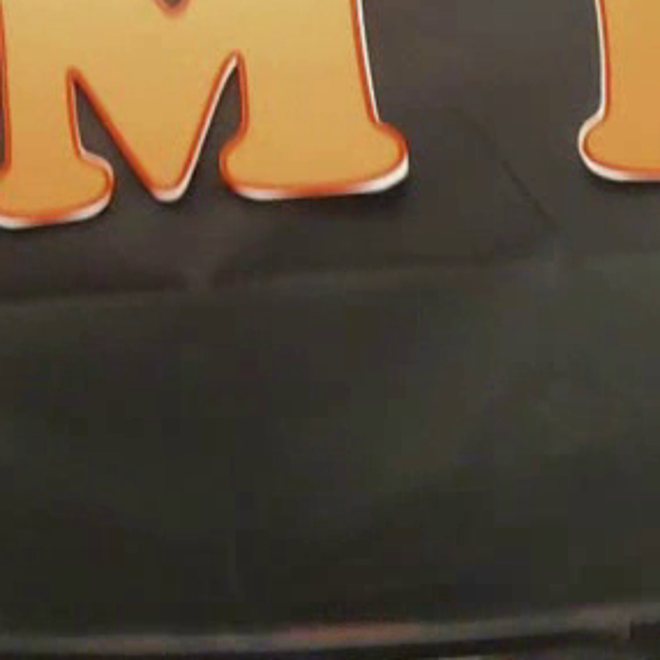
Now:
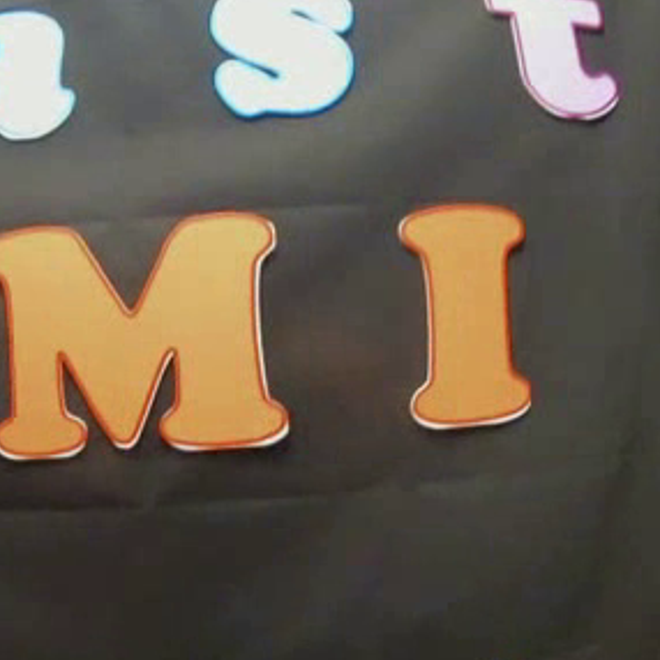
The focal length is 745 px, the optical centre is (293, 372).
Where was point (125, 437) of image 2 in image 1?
[169, 182]
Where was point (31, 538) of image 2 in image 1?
[39, 340]
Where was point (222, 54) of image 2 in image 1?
out of view
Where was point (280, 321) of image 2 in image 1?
[392, 23]
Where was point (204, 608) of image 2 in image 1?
[285, 433]
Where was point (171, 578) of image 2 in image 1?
[239, 390]
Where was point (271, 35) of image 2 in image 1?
out of view
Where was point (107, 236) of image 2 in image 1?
out of view
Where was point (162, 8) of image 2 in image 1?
out of view
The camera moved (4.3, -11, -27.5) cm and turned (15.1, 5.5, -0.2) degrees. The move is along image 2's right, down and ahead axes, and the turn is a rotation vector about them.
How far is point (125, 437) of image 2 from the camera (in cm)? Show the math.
Match in image 1: (169, 182)
Lens distortion: too large to triangulate
Depth ~ 89.0 cm
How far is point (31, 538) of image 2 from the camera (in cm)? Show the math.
Match in image 1: (39, 340)
Lens distortion: too large to triangulate
Depth ~ 87.9 cm
